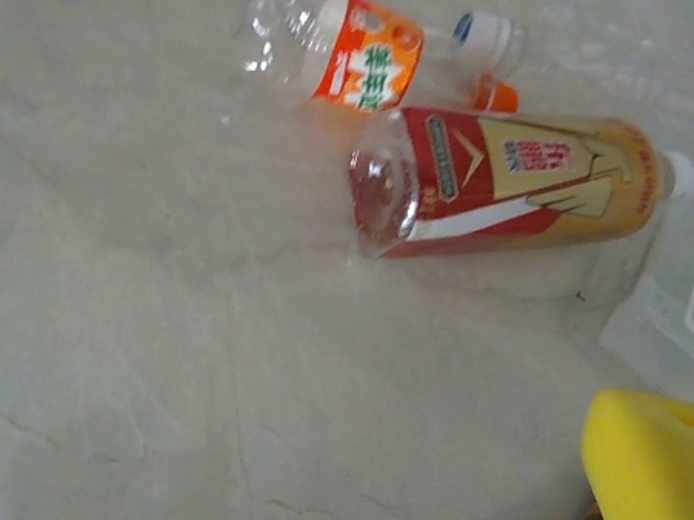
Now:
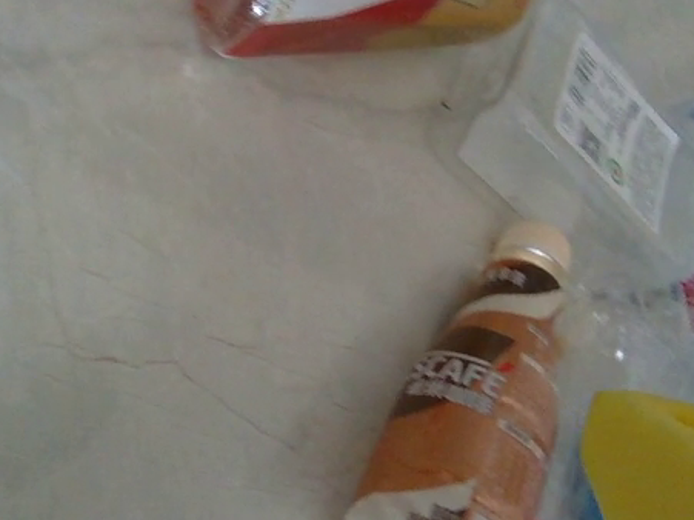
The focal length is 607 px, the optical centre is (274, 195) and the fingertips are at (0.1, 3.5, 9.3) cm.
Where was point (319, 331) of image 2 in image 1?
[457, 500]
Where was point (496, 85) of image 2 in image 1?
[629, 279]
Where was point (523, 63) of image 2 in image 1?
[651, 263]
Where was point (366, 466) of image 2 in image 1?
out of view
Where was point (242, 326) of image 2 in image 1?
[387, 488]
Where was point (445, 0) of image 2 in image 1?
[564, 215]
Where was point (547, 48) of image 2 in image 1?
[676, 248]
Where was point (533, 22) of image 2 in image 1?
[660, 223]
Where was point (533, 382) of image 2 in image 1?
out of view
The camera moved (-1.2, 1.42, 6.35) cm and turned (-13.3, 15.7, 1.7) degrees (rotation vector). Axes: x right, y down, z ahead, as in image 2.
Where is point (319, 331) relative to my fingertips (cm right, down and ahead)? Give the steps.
Match in image 1: (457, 500)
Lens distortion: small, but the shift is too small to rely on once the turn is undone
Estimated depth ≈ 24.2 cm
Right of the camera = (x - centre x) * depth / focal length = (319 - 274) * 24.2 / 607 = 1.8 cm
Down from the camera = (y - centre y) * depth / focal length = (331 - 195) * 24.2 / 607 = 5.4 cm
Offset = (right, down, depth) - fingertips = (1.8, 5.4, 24.2) - (0.1, 3.5, 9.3) = (1.7, 1.9, 14.9) cm
Would closing now pinch that exact spot? no
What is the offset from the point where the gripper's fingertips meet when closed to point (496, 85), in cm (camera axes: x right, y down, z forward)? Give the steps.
Match in image 1: (629, 279)
Lens distortion: small
With the camera's turn undone = (629, 279) rotated by (13.3, -15.7, -1.7) degrees = (431, 128)
Parallax in x = 431 - 496 = -65 px
Pixels from centre = 431 - 274 = 157 px
Depth = (focal length * move right - pixels from centre * move ahead) / parallax = (607 * (-1.2) - 157 * 6.35) / (-65) = (-728.4 - 996.95) / (-65) = -1725.35 / (-65) = 26.5 cm
Right of the camera = (x - centre x) * depth / focal length = (496 - 274) * 26.5 / 607 = 9.7 cm
Down from the camera = (y - centre y) * depth / focal length = (85 - 195) * 26.5 / 607 = -4.8 cm
Offset = (right, down, depth) - fingertips = (9.7, -4.8, 26.5) - (0.1, 3.5, 9.3) = (9.6, -8.3, 17.2) cm
Would closing now pinch that exact spot? no
